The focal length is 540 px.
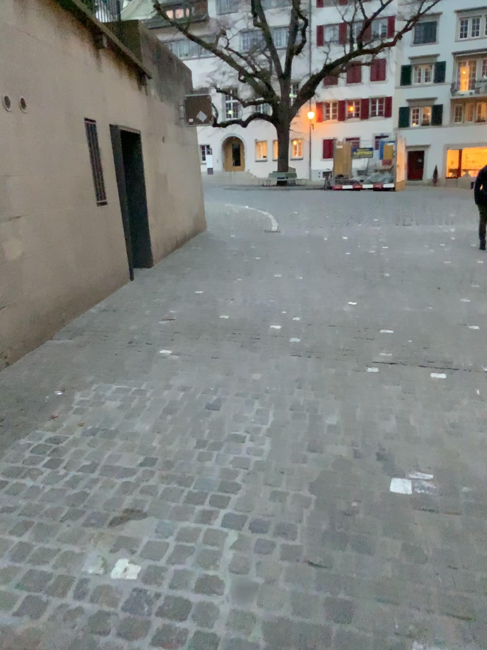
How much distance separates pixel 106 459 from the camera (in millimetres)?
2557

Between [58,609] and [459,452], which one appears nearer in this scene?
[58,609]

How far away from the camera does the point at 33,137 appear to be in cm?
439

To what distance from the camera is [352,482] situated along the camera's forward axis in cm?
238

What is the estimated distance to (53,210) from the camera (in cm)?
468

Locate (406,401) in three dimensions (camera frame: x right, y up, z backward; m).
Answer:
(0.98, -0.50, -3.21)

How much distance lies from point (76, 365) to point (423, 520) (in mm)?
2602

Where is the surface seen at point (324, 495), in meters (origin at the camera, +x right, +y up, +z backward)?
(0.35, -0.76, -2.29)

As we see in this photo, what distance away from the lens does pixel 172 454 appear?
2607 mm

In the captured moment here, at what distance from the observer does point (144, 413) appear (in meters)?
3.06

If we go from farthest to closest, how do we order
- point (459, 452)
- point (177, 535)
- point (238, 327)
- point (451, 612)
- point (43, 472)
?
point (238, 327) > point (459, 452) > point (43, 472) > point (177, 535) > point (451, 612)

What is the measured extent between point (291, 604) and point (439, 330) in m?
3.39

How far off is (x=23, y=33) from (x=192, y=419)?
11.6 ft

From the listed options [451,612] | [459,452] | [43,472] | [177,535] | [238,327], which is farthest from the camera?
[238,327]

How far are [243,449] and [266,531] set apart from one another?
63 cm

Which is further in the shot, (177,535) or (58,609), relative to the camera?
(177,535)

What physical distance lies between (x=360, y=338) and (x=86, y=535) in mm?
2943

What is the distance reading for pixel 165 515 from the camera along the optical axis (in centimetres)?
214

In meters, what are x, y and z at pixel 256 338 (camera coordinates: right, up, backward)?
(0.11, -0.16, -4.43)

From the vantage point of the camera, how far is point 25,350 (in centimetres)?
408

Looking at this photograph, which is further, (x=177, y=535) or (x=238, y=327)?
(x=238, y=327)

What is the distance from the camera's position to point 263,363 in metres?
3.86

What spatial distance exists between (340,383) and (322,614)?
1920 mm
